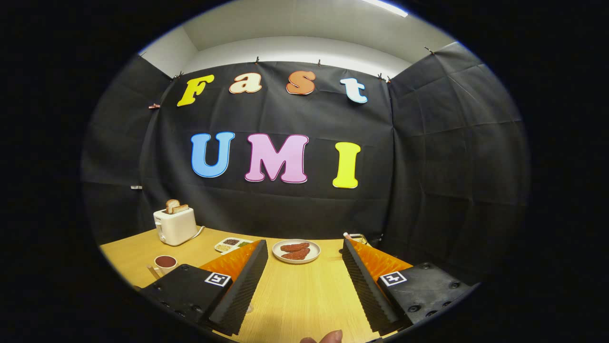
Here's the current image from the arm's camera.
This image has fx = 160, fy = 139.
depth gap point (x=346, y=78) vs point (x=178, y=196)	15.1cm
the table at pixel (x=304, y=291) camera range	32.9cm
the table at pixel (x=304, y=291) / point (x=201, y=238) distance	56.9cm
point-to-point distance point (x=346, y=292)–point (x=286, y=286)	17.7cm
spatial distance point (x=346, y=78) to point (x=277, y=148)	79.4cm
Distance (point (x=213, y=274), point (x=178, y=196))	106.4cm
